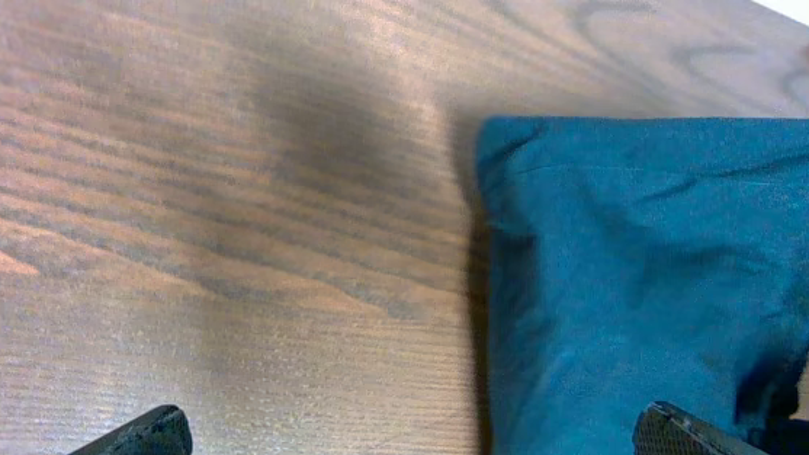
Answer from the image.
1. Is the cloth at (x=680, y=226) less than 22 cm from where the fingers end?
no
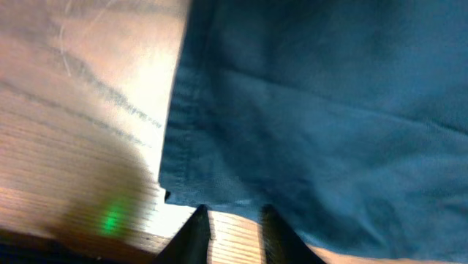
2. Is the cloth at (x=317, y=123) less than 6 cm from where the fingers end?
no
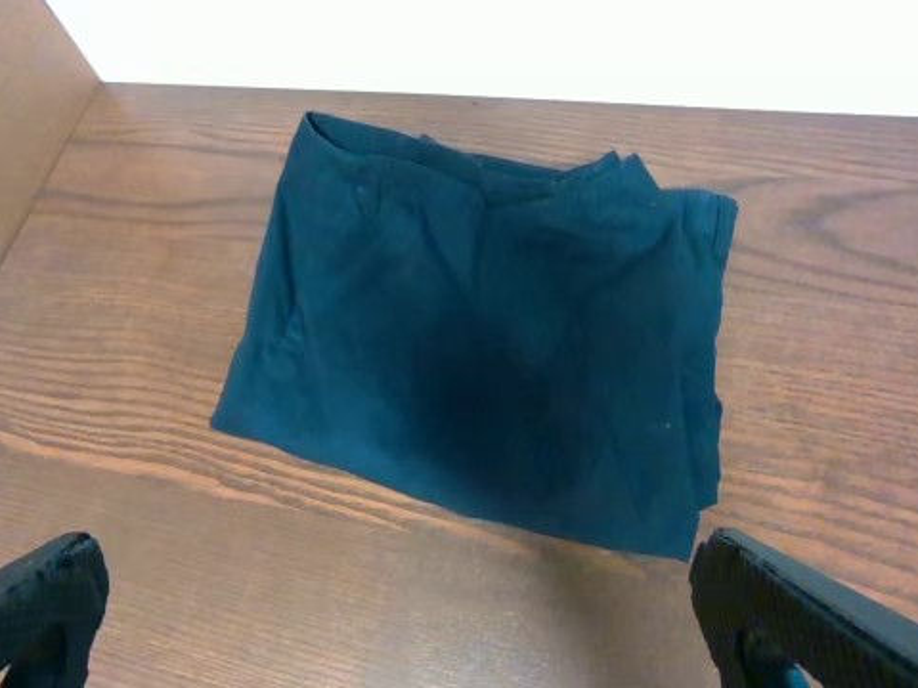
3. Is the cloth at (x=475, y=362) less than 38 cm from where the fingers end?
yes
